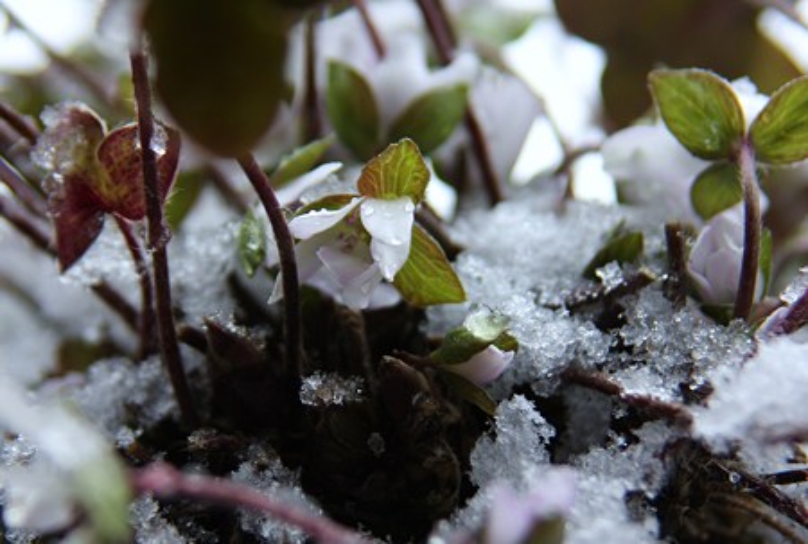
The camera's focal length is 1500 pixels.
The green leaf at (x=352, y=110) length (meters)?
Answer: ~0.012 meters
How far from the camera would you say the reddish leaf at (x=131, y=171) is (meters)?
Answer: ~0.146 meters
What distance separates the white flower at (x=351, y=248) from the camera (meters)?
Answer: ~0.148 meters
